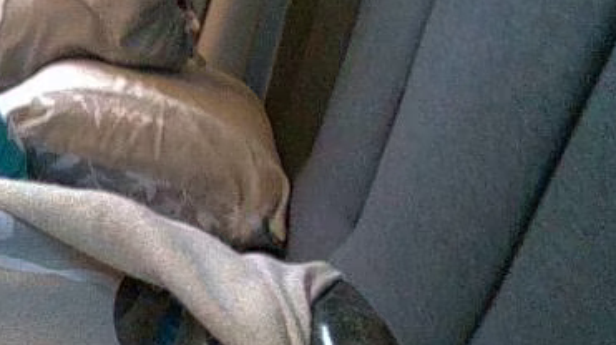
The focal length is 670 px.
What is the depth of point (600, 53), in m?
0.33
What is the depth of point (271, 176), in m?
0.82
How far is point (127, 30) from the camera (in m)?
0.90
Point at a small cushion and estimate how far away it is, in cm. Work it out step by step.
Position in the image: (180, 141)
Endpoints: (18, 87), (286, 178)
Apparent size = √((286 - 18)² + (178 - 87)²) = 283 px
Actual size ≈ 34.8 cm
Distance = focal length · actual size / apparent size = 670 · 34.8 / 283 = 82.4 cm
